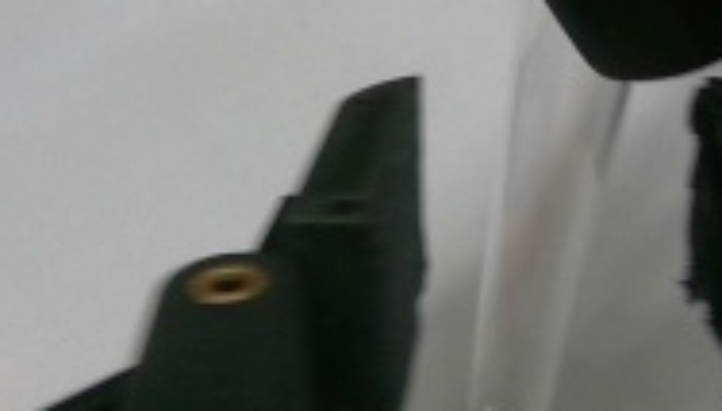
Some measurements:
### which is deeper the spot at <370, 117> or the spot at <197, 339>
The spot at <370, 117>

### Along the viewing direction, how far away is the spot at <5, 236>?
26.4 cm

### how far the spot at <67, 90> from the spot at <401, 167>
24.0 cm

